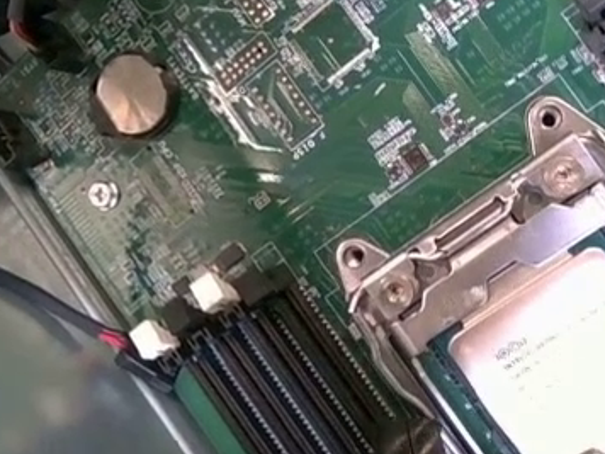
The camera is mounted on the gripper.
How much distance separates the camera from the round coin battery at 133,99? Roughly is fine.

17 cm.

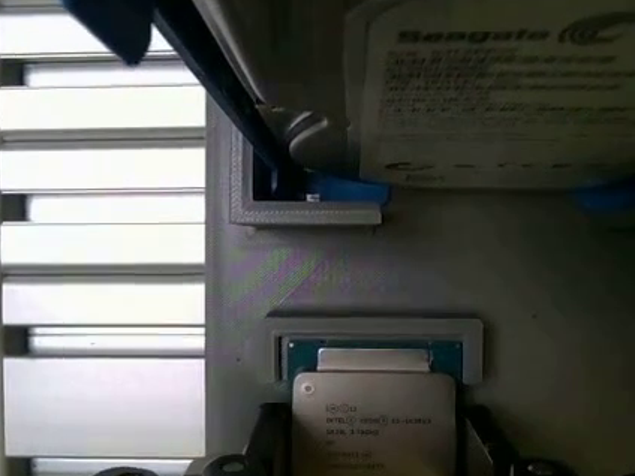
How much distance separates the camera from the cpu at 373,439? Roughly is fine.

15 cm.

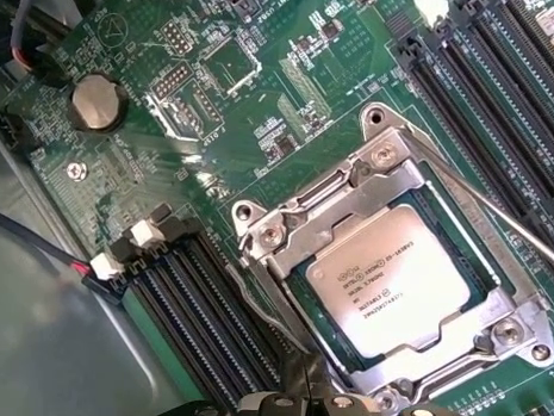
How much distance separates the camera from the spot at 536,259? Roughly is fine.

15 cm.

